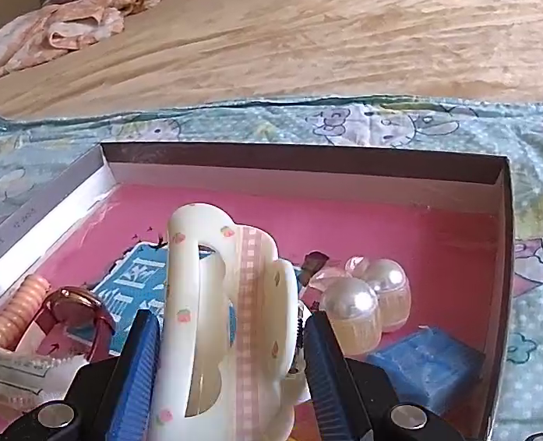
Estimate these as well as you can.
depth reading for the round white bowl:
Not in this picture
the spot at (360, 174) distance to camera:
28.1 cm
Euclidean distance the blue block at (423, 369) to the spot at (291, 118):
27.8 cm
